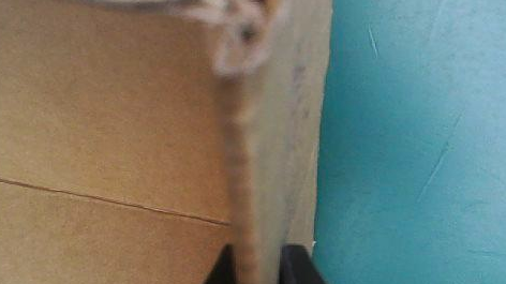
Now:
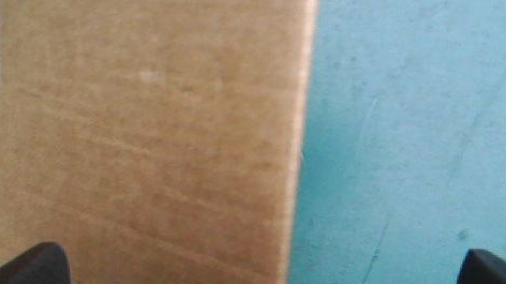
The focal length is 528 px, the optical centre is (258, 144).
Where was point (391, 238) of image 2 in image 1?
[463, 131]
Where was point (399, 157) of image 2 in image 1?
[475, 46]
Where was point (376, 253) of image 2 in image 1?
[447, 146]
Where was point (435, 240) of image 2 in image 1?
out of view
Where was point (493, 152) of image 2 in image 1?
out of view
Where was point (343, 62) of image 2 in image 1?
out of view
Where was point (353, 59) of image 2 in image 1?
out of view
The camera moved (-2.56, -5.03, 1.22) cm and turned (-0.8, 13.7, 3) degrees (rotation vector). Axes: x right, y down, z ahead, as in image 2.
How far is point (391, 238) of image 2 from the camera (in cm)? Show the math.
Same point in image 1: (463, 131)
Lens distortion: small
With the camera's turn undone = (463, 131) rotated by (0.8, -13.7, -3) degrees = (327, 118)
Shift in y = 118 − 238 = -120 px
Pixels from centre = 118 − 144 = -26 px
Depth = (focal length × move down − pixels from centre × move ahead) ÷ shift = (528 × (-5.03) − (-26) × 1.22) ÷ (-120) = (-2655.84 − (-31.72)) ÷ (-120) = -2624.12 ÷ (-120) = 21.9 cm
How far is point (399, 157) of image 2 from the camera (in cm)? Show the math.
Same point in image 1: (475, 46)
Lens distortion: small
With the camera's turn undone = (475, 46) rotated by (0.8, -13.7, -3) degrees = (334, 37)
Shift in y = 37 − 157 = -120 px
Pixels from centre = 37 − 144 = -107 px
Depth = (focal length × move down − pixels from centre × move ahead) ÷ shift = (528 × (-5.03) − (-107) × 1.22) ÷ (-120) = (-2655.84 − (-130.54)) ÷ (-120) = -2525.3 ÷ (-120) = 21.0 cm
